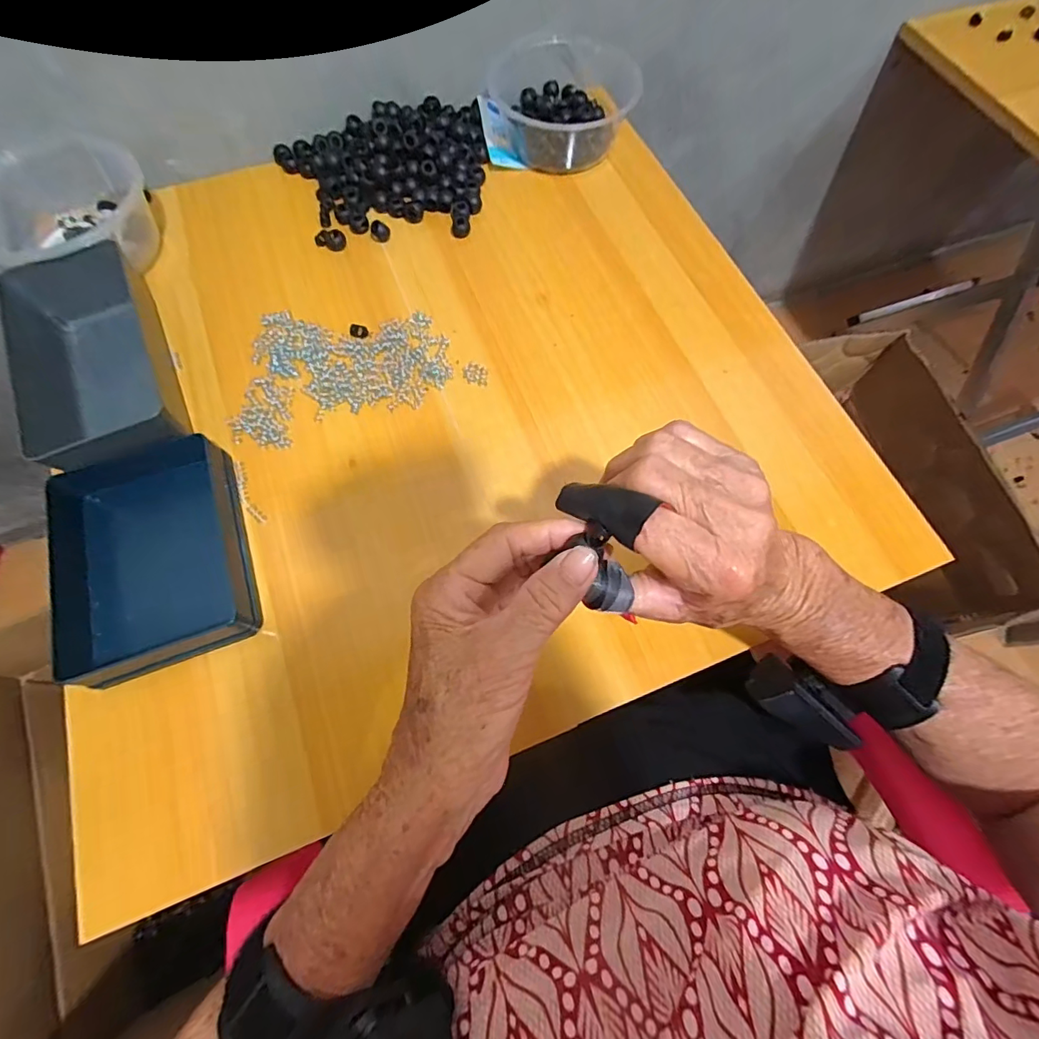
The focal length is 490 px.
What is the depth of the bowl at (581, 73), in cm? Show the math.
Endpoints: (480, 101), (638, 101)
Physical size ~ 16.1 cm
Size in pixels = 638 - 480 = 158 px
Depth = focal length * physical size / size in pixels = 490 * 16.1 / 158 = 49.9 cm
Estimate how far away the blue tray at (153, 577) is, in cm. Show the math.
Endpoints: (155, 445), (153, 670)
Physical size ~ 15.3 cm
Size in pixels = sqrt((155 - 153)**2 + (670 - 445)**2) = 225 px
Depth = focal length * physical size / size in pixels = 490 * 15.3 / 225 = 33.3 cm
